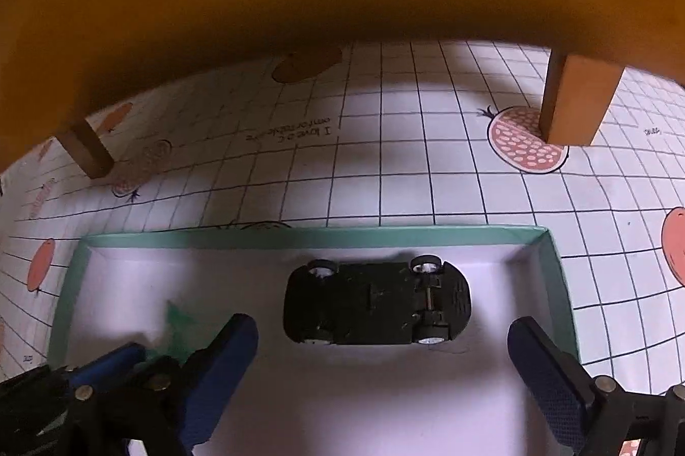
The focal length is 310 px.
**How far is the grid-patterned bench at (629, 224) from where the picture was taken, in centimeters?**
14.9 cm

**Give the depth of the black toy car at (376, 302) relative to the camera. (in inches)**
4.5 in

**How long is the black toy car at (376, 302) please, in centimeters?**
7.3 cm

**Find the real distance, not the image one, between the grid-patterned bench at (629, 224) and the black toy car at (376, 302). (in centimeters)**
16.2 cm

